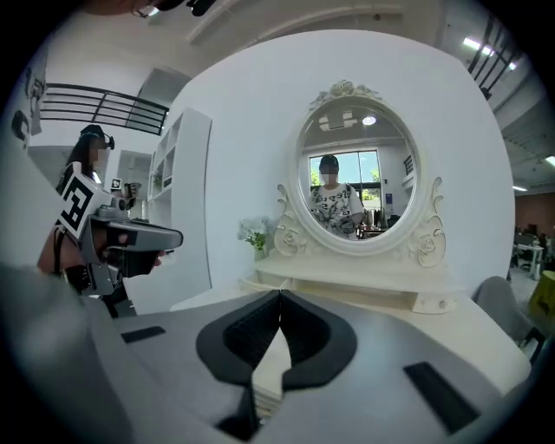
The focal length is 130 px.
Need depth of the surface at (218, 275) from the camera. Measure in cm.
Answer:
88.5
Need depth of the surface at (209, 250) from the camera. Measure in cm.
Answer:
91.2
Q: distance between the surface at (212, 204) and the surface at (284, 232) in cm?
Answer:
59.8
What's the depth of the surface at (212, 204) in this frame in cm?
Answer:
85.1
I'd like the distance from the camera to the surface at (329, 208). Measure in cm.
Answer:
47.8
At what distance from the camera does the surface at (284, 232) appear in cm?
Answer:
54.6
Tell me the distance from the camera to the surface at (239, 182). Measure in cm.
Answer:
71.4
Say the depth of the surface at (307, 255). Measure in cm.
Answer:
50.4
